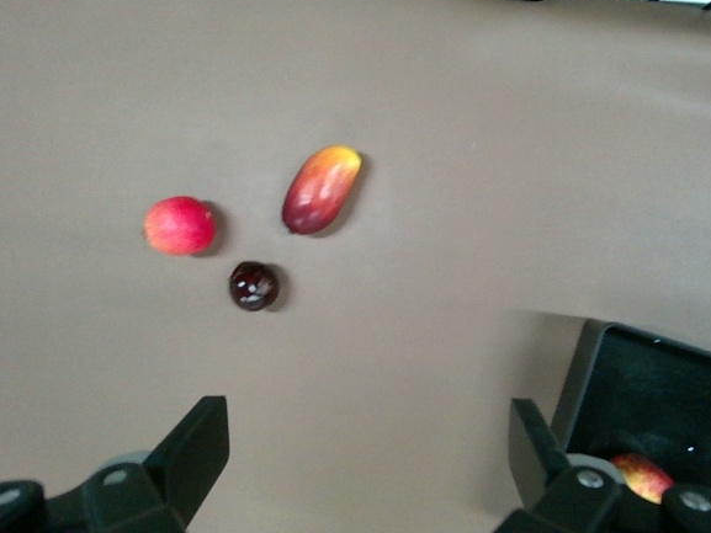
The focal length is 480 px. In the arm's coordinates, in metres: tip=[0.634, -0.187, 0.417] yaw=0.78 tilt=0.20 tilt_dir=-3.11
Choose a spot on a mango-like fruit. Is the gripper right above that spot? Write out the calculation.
Mango-like fruit: at (322, 187)
Where the gripper would land: (442, 310)
Error right in the picture ≈ -0.131 m
Error up in the picture ≈ 0.145 m
Picture right, in the arm's axes = (cos(yaw), sin(yaw)) = (cos(0.78), sin(0.78)) = (0.711, 0.703)
Picture up, in the arm's axes = (-sin(yaw), cos(yaw)) = (-0.703, 0.711)
Move = error right × picture right + error up × picture up = -0.131 × (0.711, 0.703) + 0.145 × (-0.703, 0.711) = (-0.195, 0.011) m
New position = tip + move = (0.634, -0.187) + (-0.195, 0.011) = (0.439, -0.176) m
Length of the move = √((-0.195)² + 0.011²) = 0.195 m
Lined up (within 0.02 m)? 0.195 ≥ 0.02, so no
